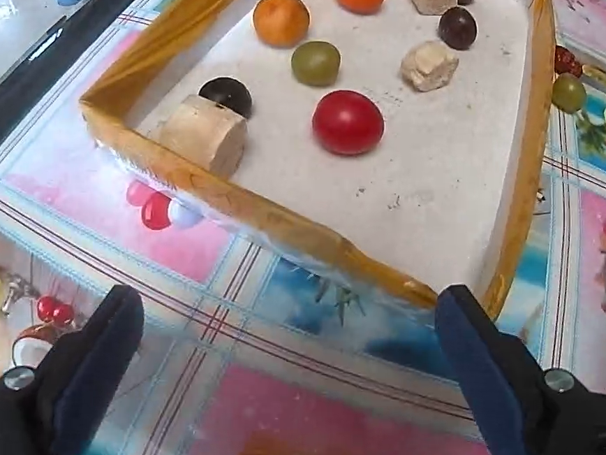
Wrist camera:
Q1. The yellow-rimmed white tray at (412, 217) would end up on which side, left or right, if the picture were turned through 360°?
[A] left
[B] right
A1. [B] right

Q2. Of right or left, which half of the picture contains the part of the yellow-rimmed white tray at (412, 217)?
[A] right
[B] left
A2. [A] right

